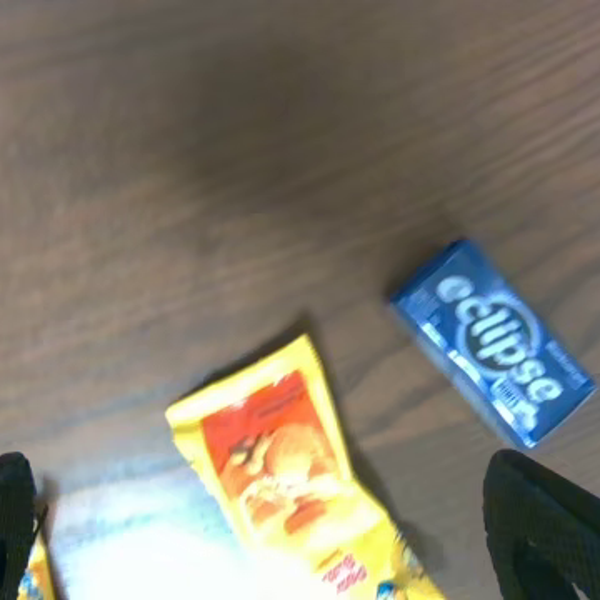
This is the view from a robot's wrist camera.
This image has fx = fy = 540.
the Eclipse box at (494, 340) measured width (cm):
4.0
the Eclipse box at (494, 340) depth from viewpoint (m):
0.205
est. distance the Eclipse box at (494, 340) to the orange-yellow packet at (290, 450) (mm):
88
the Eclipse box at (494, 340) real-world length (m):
0.078
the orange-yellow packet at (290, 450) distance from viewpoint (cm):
20.0
